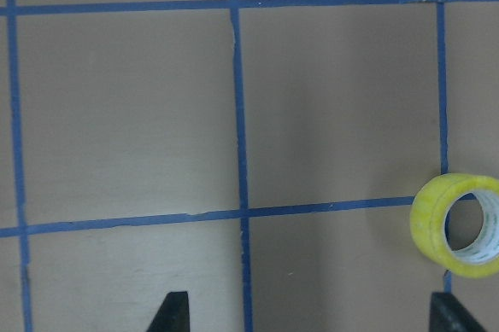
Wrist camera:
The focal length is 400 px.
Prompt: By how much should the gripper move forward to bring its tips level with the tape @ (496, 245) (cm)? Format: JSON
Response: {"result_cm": 28.0}

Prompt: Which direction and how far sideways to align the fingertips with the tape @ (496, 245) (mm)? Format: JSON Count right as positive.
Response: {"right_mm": 238}

